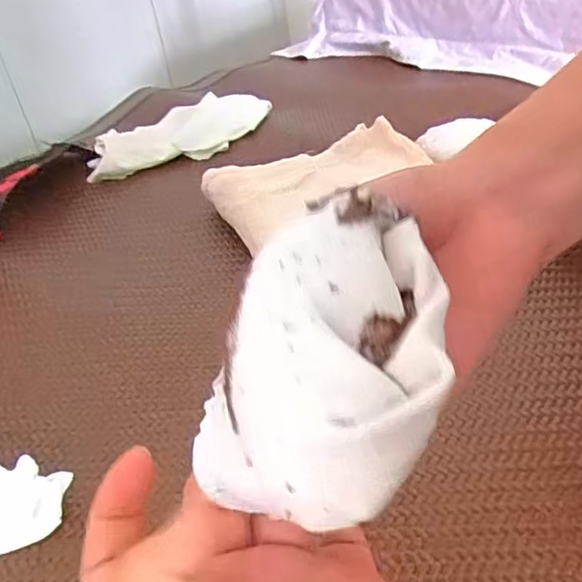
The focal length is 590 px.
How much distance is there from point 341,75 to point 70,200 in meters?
0.42

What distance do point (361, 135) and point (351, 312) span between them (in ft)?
1.40

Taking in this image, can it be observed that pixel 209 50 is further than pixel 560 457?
Yes

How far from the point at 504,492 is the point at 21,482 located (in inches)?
9.36

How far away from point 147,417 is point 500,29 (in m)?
0.67

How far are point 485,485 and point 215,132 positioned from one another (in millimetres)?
479

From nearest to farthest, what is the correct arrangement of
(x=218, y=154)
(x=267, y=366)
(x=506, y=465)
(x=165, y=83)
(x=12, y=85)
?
(x=267, y=366) < (x=506, y=465) < (x=218, y=154) < (x=12, y=85) < (x=165, y=83)

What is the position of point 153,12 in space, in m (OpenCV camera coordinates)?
(-0.339, -0.690, 1.458)

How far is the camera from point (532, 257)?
21.4cm

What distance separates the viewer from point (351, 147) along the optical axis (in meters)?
0.54

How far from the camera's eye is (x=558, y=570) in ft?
0.84

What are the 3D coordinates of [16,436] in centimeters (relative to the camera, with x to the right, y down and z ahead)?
(-16.3, 8.6, 35.0)

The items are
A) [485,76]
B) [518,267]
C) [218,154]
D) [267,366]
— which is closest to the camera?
[267,366]

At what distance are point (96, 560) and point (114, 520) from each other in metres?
0.01

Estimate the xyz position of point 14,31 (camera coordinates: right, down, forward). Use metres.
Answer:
(-0.654, -0.614, 1.394)

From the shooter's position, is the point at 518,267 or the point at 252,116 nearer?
the point at 518,267

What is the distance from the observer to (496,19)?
74.4cm

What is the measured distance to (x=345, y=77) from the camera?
0.81m

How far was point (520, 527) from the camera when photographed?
0.27 m

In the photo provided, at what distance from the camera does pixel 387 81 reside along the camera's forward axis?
758 mm

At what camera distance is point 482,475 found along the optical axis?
298mm

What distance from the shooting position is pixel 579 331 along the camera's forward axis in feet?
1.23

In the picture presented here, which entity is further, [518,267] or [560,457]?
[560,457]
